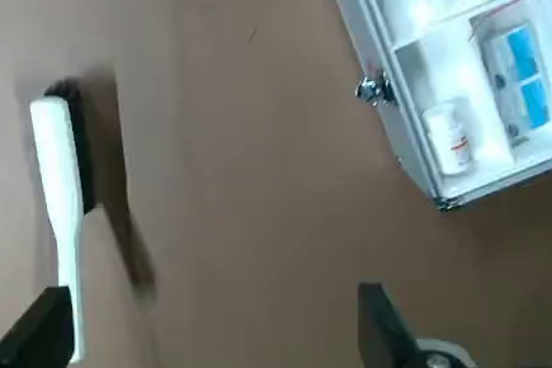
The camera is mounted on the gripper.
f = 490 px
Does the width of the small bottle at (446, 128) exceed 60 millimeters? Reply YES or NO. NO.
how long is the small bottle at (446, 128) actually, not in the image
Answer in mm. 63 millimeters.
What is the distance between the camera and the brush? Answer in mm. 485 millimeters.
